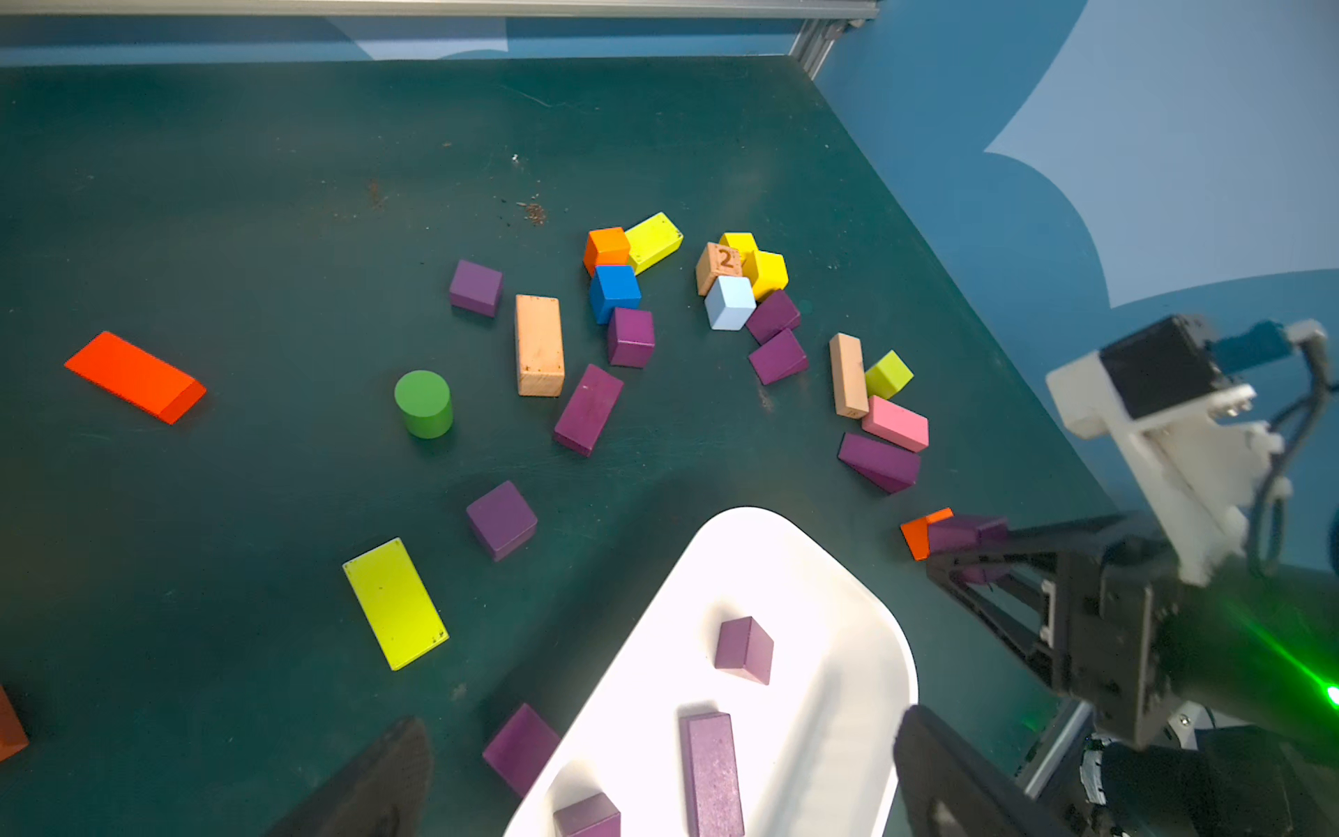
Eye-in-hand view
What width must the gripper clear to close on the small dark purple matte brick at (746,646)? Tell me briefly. The small dark purple matte brick at (746,646) is roughly 3.6 centimetres across.
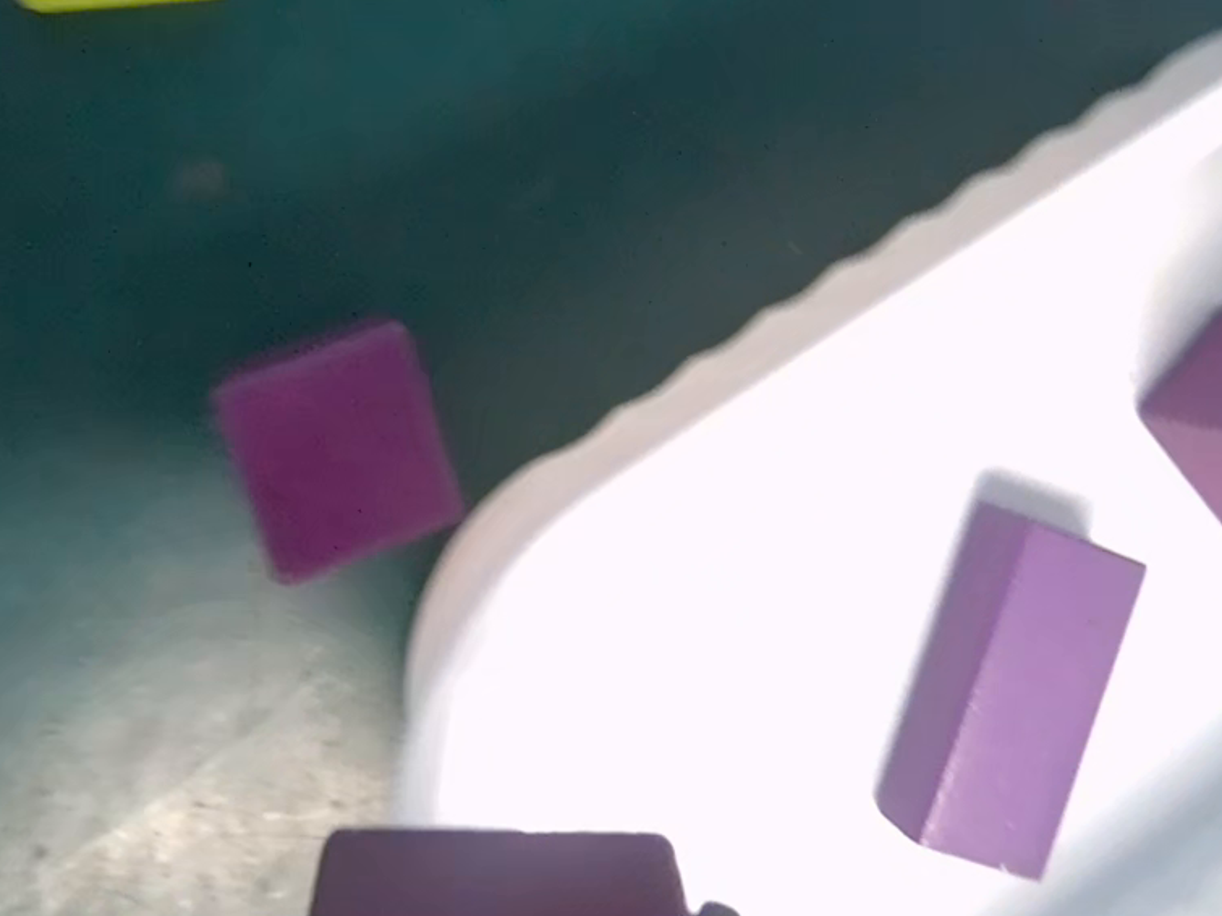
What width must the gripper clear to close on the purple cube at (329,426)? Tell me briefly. The purple cube at (329,426) is roughly 2.9 centimetres across.
